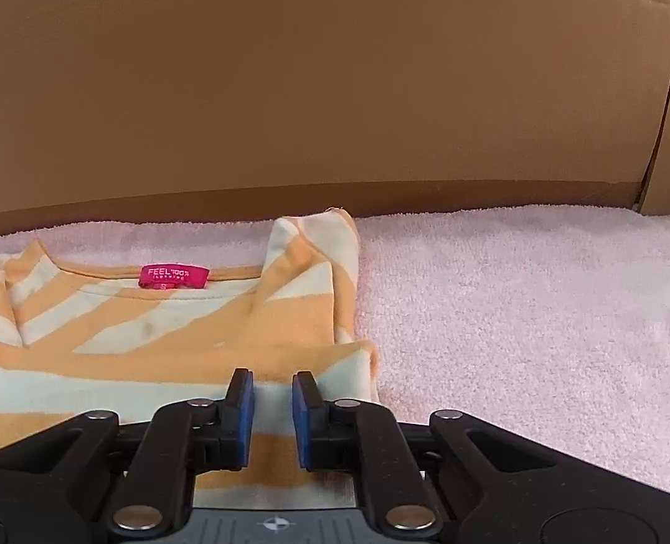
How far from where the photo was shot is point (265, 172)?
11.45 inches

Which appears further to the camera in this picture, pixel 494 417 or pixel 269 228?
pixel 269 228

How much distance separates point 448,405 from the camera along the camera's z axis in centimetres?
17.7

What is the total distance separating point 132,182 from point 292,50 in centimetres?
14.3

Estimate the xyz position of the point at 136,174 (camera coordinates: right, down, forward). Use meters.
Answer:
(-0.133, -0.067, 0.288)

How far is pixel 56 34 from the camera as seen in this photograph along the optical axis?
0.218m

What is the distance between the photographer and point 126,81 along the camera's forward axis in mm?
244

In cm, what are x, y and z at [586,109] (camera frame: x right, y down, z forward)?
(16.8, -10.4, 25.9)

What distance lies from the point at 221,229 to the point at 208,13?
14.1 centimetres

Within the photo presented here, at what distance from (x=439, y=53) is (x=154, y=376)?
0.223m

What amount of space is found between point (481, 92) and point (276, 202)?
0.151 metres

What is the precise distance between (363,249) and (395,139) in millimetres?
72

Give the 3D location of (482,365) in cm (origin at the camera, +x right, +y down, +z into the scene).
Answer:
(6.5, 4.0, 19.3)

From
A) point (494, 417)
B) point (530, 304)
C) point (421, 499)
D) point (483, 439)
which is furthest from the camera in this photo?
point (530, 304)

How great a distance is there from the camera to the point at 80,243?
0.965ft

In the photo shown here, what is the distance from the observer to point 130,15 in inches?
8.54

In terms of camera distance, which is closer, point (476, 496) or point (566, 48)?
point (476, 496)

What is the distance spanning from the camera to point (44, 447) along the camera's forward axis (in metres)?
0.068

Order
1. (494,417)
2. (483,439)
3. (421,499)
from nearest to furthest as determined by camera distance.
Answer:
(421,499)
(483,439)
(494,417)

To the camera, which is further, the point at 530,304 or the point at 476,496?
the point at 530,304

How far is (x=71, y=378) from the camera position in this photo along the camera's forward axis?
0.157 m

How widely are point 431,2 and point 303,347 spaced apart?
19.5 cm

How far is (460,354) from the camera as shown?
199 mm
